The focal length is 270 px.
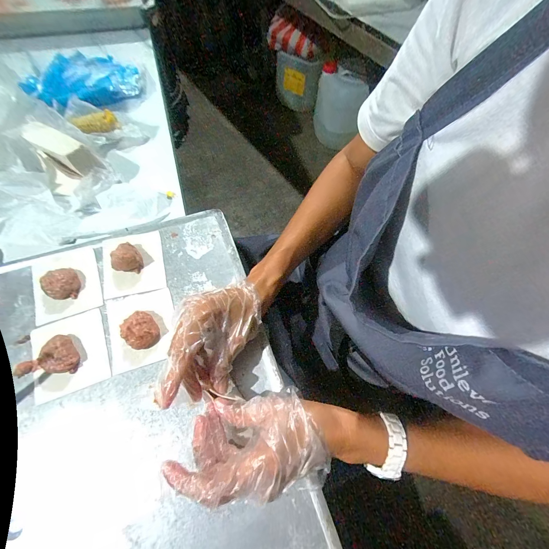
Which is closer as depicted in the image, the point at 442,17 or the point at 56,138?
the point at 442,17

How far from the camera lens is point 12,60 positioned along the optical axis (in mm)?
523

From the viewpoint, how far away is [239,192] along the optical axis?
1308mm

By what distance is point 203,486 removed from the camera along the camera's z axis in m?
0.180

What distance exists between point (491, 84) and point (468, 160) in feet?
0.129

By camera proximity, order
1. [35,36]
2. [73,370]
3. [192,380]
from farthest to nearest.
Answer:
[35,36] → [73,370] → [192,380]

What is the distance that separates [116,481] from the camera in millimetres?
248

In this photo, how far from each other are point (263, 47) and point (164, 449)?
1690 mm

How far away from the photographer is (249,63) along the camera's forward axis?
1372mm

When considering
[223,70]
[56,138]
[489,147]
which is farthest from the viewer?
[223,70]

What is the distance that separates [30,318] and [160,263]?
0.154 metres

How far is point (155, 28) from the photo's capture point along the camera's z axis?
66.5 cm

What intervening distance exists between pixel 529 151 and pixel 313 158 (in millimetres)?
1457

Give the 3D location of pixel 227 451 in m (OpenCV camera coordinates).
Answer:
(-0.040, 0.151, 0.228)

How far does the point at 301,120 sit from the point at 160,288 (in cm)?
173.4

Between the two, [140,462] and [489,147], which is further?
[140,462]

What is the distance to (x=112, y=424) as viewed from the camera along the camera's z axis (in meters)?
0.267

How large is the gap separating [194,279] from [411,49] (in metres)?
0.303

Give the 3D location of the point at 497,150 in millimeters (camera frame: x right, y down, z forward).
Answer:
(130, -73, 156)

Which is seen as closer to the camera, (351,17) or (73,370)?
(73,370)

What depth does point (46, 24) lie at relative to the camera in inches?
22.13

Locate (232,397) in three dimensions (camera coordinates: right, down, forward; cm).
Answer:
(-4.1, 11.9, 25.9)

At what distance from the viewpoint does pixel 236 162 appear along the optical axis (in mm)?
1356
